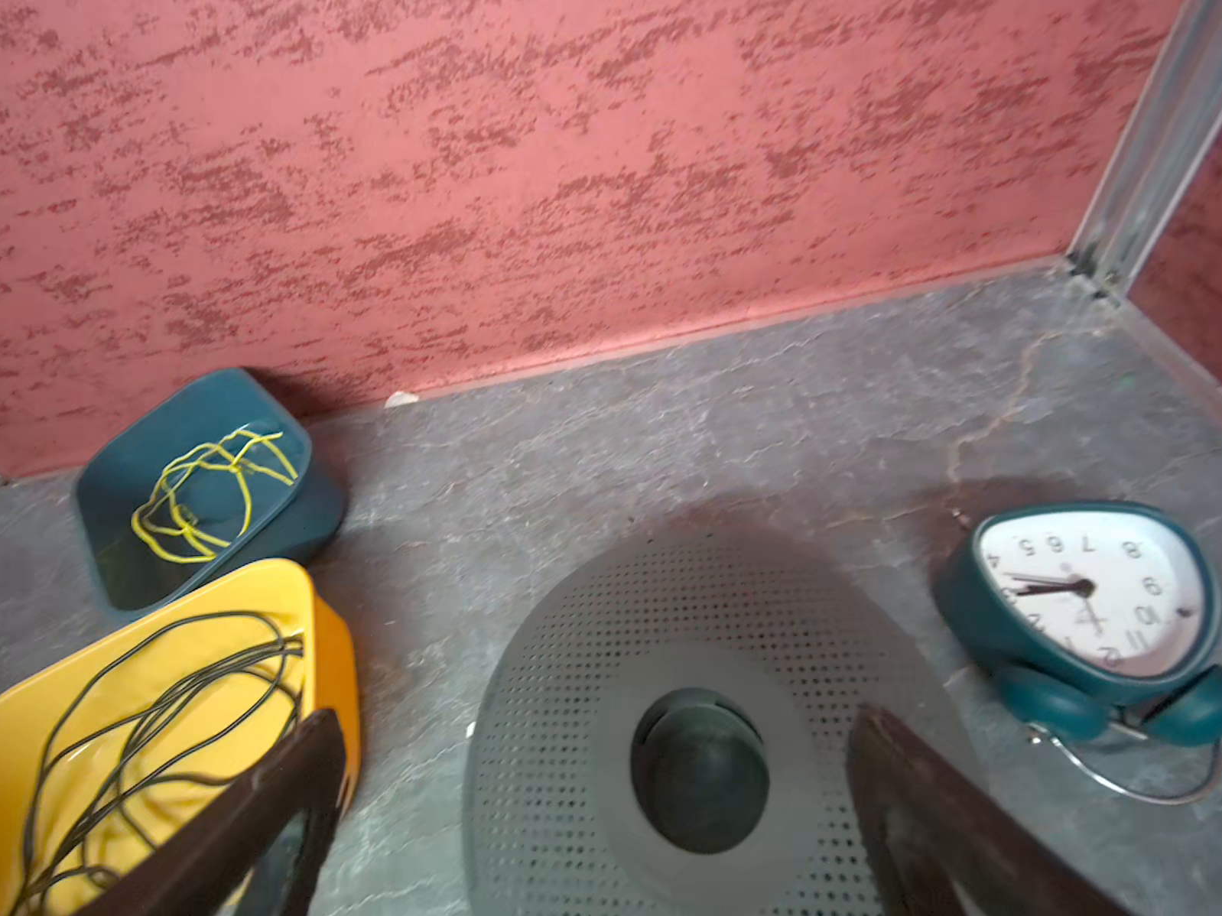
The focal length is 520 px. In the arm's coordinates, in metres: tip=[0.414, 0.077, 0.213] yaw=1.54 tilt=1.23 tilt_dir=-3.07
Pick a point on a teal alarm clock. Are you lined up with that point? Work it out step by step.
Teal alarm clock: at (1079, 600)
Where the gripper would land, going straight down: (688, 850)
Error right in the image ≈ 0.175 m
Error up in the image ≈ 0.074 m
Image right, in the arm's axes = (cos(yaw), sin(yaw)) = (cos(1.54), sin(1.54)) = (0.031, 1.000)
Image up, in the arm's axes = (-sin(yaw), cos(yaw)) = (-1.000, 0.031)
Move = error right · image right + error up · image up = 0.175 · (0.031, 1.000) + 0.074 · (-1.000, 0.031) = (-0.069, 0.177) m
New position = tip + move = (0.414, 0.077) + (-0.069, 0.177) = (0.345, 0.254) m
Length of the move = √((-0.069)² + 0.177²) = 0.190 m
Lined up (within 0.02 m)? 0.190 ≥ 0.02, so no
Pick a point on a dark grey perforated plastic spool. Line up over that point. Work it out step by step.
Dark grey perforated plastic spool: at (712, 609)
Where the gripper would land, going straight down: (688, 850)
Error right in the image ≈ 0.023 m
Error up in the image ≈ 0.084 m
Image right, in the arm's axes = (cos(yaw), sin(yaw)) = (cos(1.54), sin(1.54)) = (0.031, 1.000)
Image up, in the arm's axes = (-sin(yaw), cos(yaw)) = (-1.000, 0.031)
Move = error right · image right + error up · image up = 0.023 · (0.031, 1.000) + 0.084 · (-1.000, 0.031) = (-0.083, 0.026) m
New position = tip + move = (0.414, 0.077) + (-0.083, 0.026) = (0.331, 0.103) m
Length of the move = √((-0.083)² + 0.026²) = 0.087 m
Lined up before moving (within 0.02 m)? 0.087 ≥ 0.02, so no
